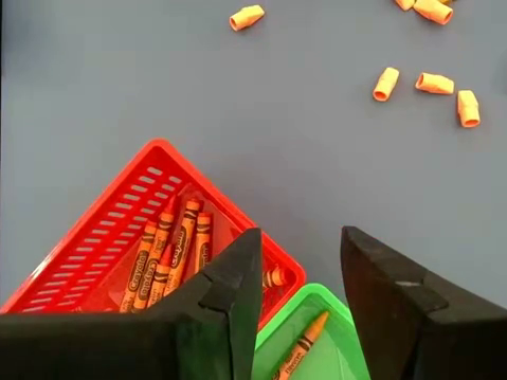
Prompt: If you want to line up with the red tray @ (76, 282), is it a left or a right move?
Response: Left.

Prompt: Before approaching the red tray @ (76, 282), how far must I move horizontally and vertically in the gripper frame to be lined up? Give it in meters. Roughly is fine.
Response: The in-plane displacement from the gripper axis to the red tray @ (76, 282) amounts to 0.14 m left and 0.08 m down.

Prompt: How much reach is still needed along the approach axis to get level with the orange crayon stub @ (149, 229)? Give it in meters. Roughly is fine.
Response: 0.11 m along the approach axis.

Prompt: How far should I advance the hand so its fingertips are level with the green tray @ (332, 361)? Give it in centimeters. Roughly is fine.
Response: About 7 cm, forward only.

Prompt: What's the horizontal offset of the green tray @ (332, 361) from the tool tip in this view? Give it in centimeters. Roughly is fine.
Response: Around 3 cm right.

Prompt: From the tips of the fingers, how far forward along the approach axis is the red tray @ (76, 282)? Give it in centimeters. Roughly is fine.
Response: 9 cm forward.

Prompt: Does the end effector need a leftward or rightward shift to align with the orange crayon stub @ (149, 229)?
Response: Pretty sure it's left.

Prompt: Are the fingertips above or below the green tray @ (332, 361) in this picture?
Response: In the picture, the fingertips are above the green tray @ (332, 361).

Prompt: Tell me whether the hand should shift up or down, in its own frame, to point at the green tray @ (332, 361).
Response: In the tool frame, pointing straight at the green tray @ (332, 361) requires the gripper to move down.

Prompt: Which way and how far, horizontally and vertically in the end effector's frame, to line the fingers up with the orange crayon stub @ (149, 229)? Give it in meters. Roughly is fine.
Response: It's 0.09 m left and 0.05 m down in the gripper's frame.

